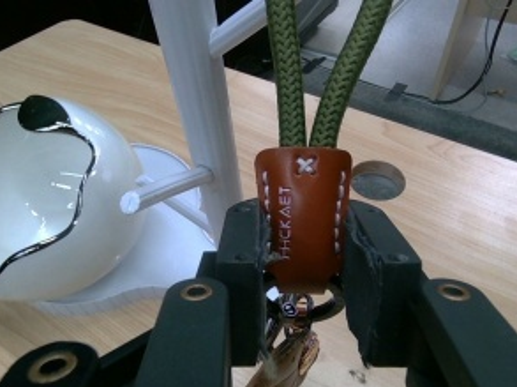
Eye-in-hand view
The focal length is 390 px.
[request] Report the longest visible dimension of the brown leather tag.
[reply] 0.034 m
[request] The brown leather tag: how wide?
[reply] 0.019 m
